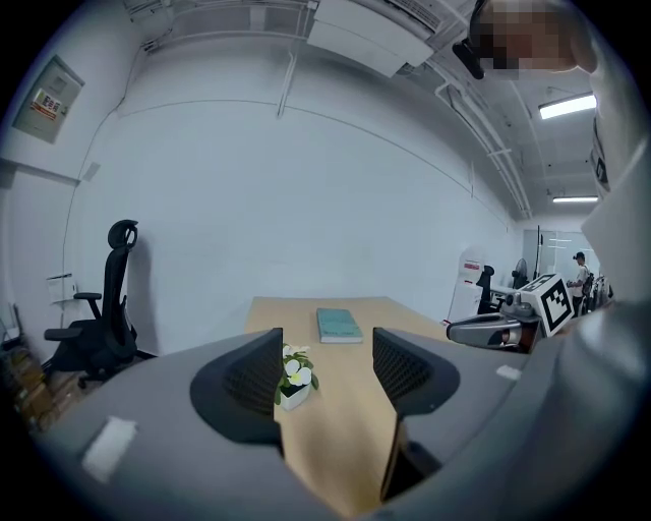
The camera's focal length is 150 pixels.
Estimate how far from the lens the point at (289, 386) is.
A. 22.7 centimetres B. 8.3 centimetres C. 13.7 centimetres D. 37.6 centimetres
A
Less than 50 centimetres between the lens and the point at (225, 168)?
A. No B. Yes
A
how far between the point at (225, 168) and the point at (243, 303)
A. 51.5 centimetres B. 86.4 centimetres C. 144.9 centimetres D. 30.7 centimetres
B
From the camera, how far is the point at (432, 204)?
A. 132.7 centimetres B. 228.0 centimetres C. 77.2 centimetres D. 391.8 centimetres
A
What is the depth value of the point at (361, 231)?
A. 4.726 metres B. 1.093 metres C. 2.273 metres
B
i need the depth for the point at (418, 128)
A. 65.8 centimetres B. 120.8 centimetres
B
